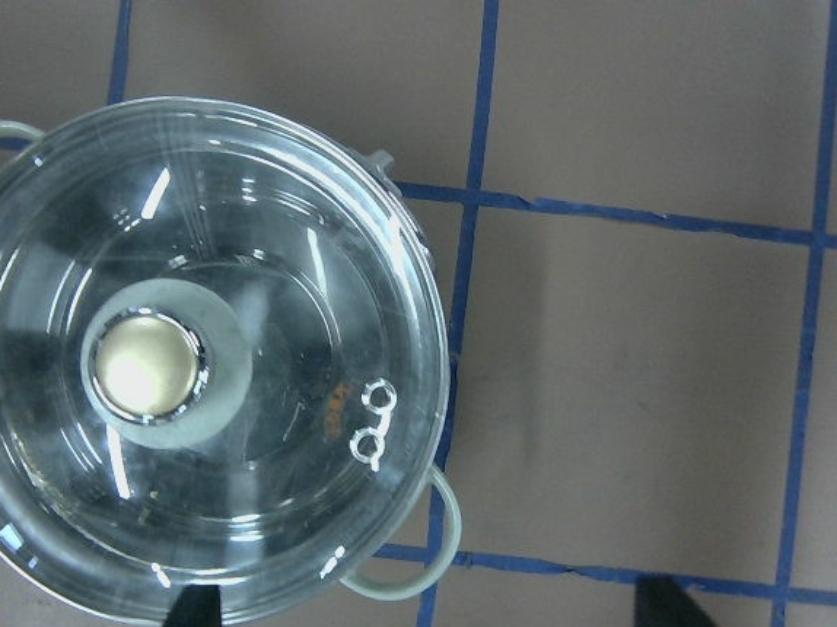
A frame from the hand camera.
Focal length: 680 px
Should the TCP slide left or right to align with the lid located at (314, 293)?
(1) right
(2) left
2
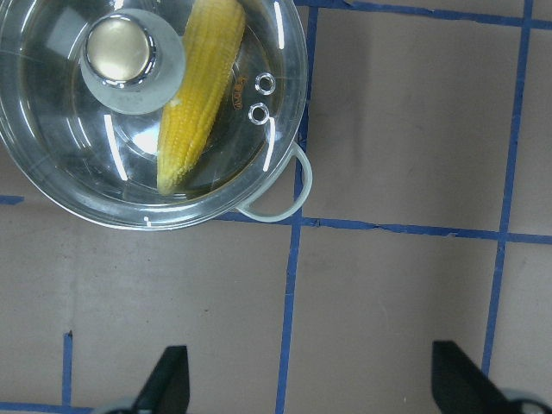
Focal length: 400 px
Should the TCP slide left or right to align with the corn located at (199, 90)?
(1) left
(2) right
1
